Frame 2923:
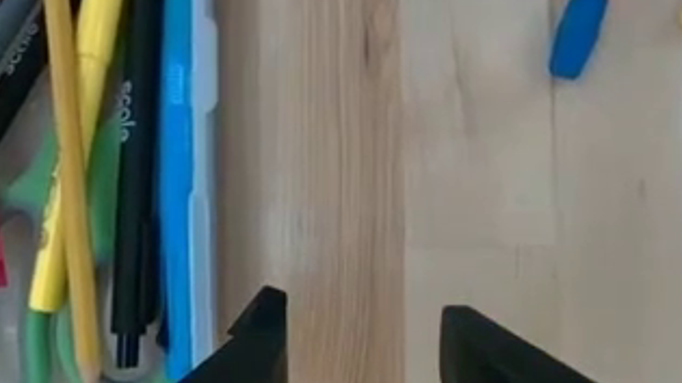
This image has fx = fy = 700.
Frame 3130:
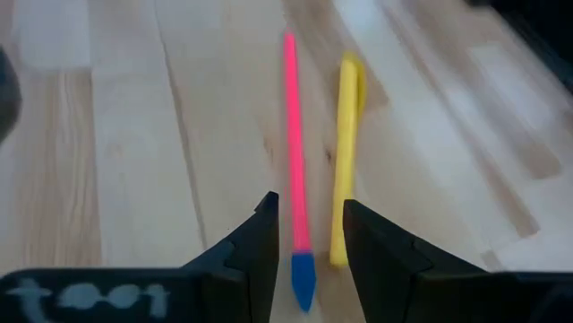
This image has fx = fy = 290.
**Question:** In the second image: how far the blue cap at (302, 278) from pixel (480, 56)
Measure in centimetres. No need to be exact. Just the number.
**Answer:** 22

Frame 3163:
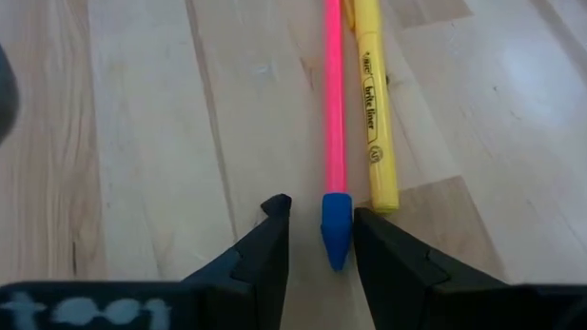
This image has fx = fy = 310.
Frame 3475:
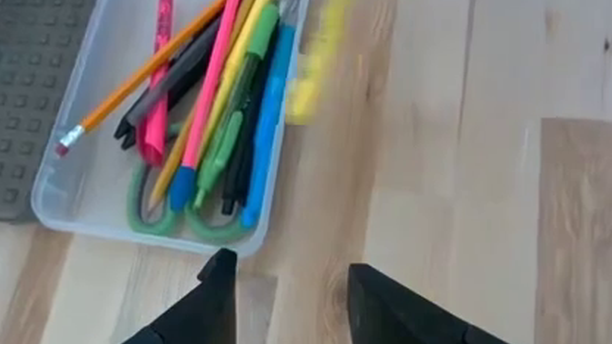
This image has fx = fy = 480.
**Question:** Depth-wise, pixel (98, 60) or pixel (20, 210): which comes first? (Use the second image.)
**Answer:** pixel (20, 210)

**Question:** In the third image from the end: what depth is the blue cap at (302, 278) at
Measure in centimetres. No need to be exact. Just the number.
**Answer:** 13

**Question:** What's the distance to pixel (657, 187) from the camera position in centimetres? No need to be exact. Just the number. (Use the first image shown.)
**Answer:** 21

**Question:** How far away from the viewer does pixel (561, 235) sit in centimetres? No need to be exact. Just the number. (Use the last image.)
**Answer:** 26

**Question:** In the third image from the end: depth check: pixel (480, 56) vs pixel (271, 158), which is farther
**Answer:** pixel (480, 56)

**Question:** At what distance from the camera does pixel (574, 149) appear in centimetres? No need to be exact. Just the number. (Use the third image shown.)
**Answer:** 13

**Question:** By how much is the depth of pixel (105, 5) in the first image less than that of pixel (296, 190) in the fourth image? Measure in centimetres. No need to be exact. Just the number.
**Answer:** 8

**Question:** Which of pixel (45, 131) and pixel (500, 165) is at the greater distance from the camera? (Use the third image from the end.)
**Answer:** pixel (500, 165)

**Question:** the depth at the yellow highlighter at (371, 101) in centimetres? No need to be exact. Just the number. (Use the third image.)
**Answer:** 12

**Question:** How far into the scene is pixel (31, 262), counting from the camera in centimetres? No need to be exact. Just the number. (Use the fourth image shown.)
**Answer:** 27

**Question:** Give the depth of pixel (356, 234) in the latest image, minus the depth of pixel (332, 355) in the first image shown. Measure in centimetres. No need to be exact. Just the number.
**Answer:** 6

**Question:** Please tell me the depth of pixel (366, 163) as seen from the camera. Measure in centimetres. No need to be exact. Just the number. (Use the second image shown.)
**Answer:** 17

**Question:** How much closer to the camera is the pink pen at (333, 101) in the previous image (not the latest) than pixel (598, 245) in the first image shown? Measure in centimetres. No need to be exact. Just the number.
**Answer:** 8

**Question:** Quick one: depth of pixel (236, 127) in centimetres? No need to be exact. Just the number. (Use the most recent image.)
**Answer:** 27

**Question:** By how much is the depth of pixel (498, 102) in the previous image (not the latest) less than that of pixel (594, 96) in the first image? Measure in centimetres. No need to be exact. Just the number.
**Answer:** 8

